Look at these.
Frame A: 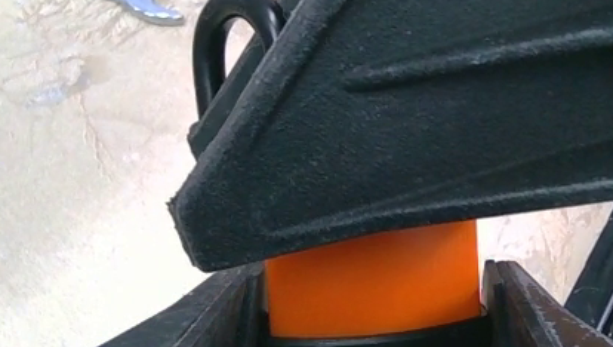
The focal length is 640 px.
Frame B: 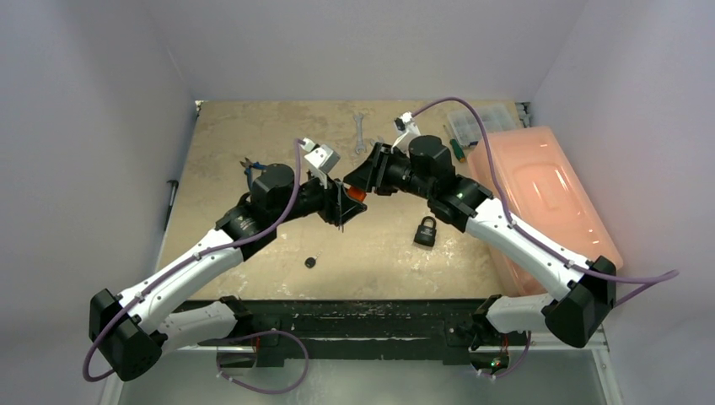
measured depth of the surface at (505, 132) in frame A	3.6 inches
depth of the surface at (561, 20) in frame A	3.3 inches
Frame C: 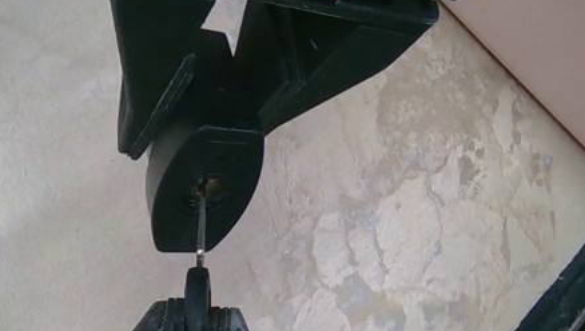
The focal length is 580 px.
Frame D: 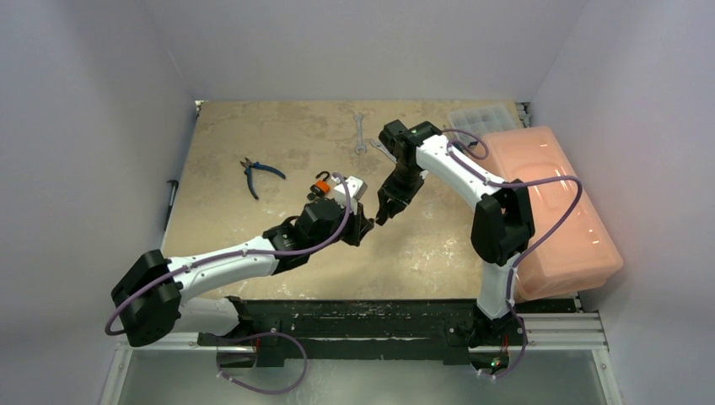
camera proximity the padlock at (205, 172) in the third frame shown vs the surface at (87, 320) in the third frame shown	the padlock at (205, 172) in the third frame shown
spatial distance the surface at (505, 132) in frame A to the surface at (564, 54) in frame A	0.6 inches
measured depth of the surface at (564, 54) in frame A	3.4 inches
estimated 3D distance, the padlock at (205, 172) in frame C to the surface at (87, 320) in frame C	5.6 inches
